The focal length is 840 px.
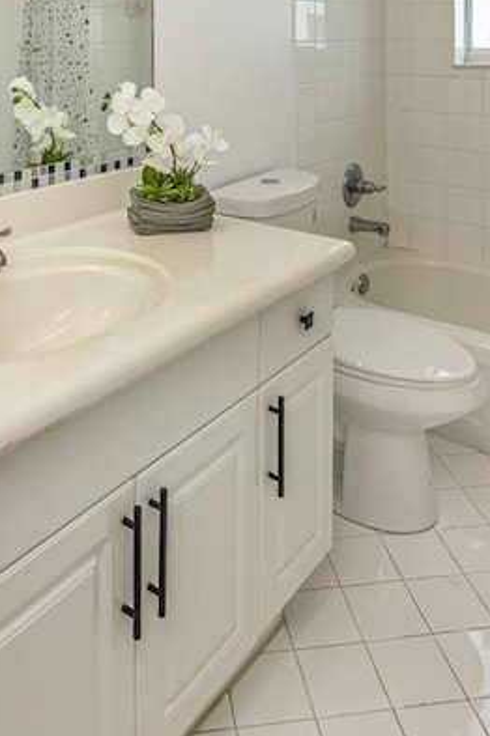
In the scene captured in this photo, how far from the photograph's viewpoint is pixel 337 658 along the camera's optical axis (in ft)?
6.12

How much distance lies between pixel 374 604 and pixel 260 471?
2.01ft

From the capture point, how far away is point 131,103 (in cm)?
173

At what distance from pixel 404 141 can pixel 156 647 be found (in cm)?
244

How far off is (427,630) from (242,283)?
0.96 metres

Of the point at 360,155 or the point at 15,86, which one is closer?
the point at 15,86

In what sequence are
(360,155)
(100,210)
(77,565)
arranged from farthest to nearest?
1. (360,155)
2. (100,210)
3. (77,565)

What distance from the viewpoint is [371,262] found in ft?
10.6

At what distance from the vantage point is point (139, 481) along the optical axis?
4.06 feet

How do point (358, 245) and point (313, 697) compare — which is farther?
point (358, 245)

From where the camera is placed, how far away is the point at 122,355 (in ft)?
3.61

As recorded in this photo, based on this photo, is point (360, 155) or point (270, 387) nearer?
point (270, 387)

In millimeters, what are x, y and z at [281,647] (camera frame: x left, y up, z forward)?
(-71, -574, 1889)

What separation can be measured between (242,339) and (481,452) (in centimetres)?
147

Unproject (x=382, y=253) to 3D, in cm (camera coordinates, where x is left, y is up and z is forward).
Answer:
(-53, 47, 330)

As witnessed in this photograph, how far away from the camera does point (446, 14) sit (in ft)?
9.92

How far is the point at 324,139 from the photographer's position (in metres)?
2.81

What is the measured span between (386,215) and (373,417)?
1358 millimetres

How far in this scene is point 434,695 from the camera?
5.85 ft

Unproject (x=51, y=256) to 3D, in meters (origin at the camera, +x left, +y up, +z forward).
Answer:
(0.37, 0.22, 1.58)

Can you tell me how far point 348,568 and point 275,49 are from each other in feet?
4.81

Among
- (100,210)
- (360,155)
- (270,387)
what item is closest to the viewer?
(270,387)

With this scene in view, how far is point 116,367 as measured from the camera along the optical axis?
107cm
